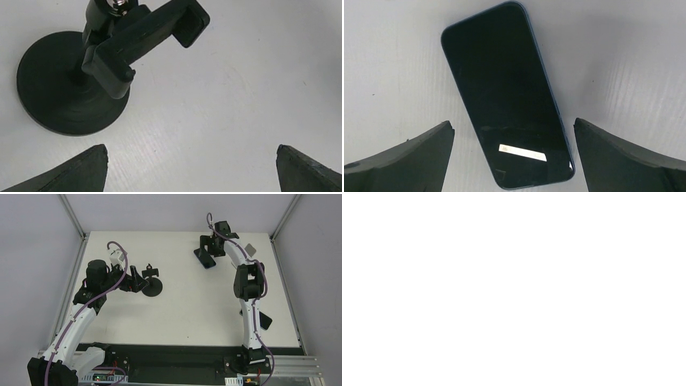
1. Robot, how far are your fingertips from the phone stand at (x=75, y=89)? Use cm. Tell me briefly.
21.4 centimetres from the fingertips.
